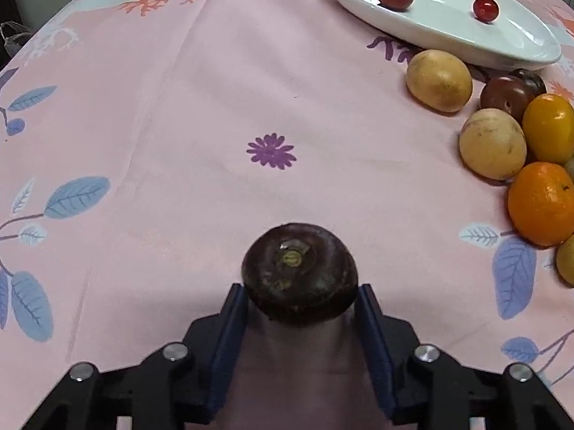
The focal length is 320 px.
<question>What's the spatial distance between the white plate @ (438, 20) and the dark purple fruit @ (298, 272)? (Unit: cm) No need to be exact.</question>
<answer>29</answer>
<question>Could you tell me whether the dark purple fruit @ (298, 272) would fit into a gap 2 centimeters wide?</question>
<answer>No</answer>
